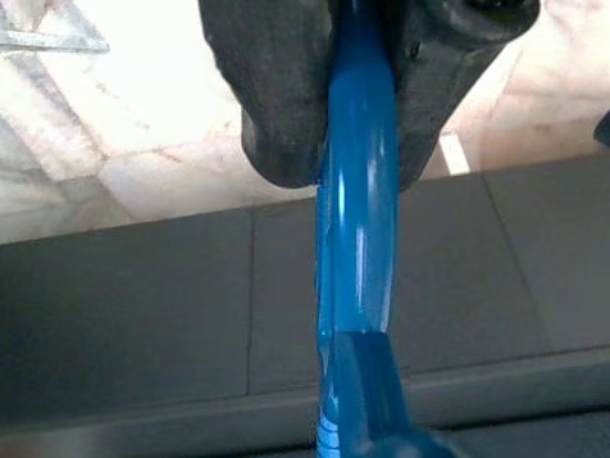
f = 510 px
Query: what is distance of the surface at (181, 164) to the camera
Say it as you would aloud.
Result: One hundred eight centimetres
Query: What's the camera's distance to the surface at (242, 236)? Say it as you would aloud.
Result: Eighty-one centimetres
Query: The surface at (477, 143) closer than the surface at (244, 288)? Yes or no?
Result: No
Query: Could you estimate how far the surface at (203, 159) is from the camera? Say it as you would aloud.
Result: One hundred eight centimetres
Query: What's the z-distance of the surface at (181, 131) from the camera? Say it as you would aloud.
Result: One hundred two centimetres
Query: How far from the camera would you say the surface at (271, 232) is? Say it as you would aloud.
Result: Eighty-one centimetres
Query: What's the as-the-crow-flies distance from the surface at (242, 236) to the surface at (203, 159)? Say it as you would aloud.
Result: Thirty-three centimetres
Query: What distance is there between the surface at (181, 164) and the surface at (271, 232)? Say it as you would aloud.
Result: Thirty-seven centimetres
